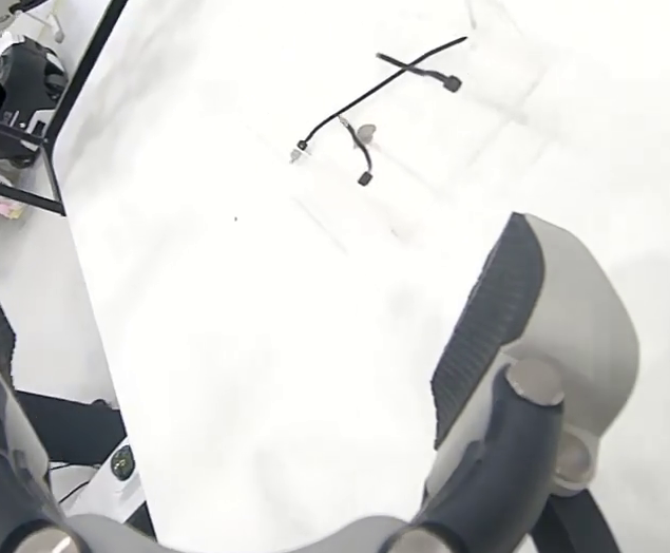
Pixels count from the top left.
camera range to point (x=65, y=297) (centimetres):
170
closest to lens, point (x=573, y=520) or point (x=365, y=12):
point (x=573, y=520)
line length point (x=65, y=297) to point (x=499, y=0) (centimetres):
181
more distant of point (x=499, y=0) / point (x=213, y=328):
point (x=213, y=328)
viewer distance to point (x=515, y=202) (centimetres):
20
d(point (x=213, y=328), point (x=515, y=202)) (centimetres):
18
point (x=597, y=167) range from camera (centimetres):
18
